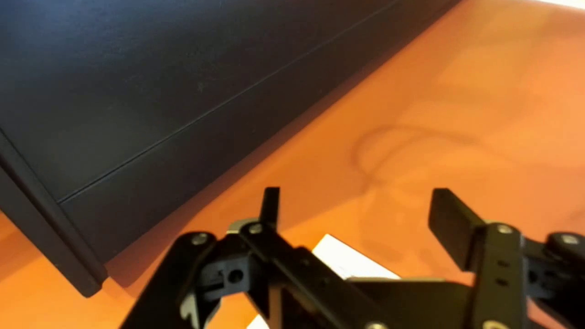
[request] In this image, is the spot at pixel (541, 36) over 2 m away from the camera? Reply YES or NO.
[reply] NO
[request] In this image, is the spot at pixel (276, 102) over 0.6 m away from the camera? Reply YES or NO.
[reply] NO
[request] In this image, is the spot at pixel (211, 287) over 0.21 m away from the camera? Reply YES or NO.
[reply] NO
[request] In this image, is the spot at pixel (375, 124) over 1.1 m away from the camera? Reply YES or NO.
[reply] NO
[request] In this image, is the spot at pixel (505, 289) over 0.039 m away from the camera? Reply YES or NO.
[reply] YES
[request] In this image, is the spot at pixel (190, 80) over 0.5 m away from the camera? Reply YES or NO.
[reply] NO
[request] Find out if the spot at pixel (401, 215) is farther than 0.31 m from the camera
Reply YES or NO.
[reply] YES
